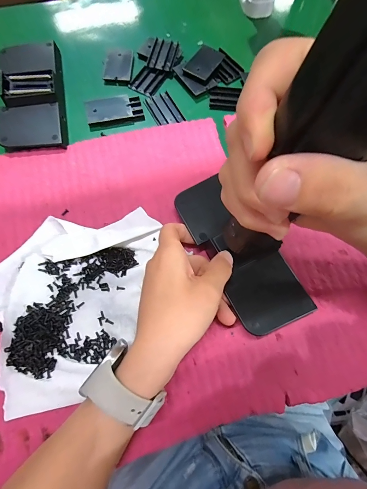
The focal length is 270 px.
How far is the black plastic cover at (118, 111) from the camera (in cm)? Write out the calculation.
Opposite edges: (86, 115), (142, 106)
Actual span ≈ 7.1 cm
Span in the image = √((142 - 86)² + (115 - 106)²) = 57 px
Distance = focal length × actual span / span in the image = 270 × 7.1 / 57 = 33.6 cm
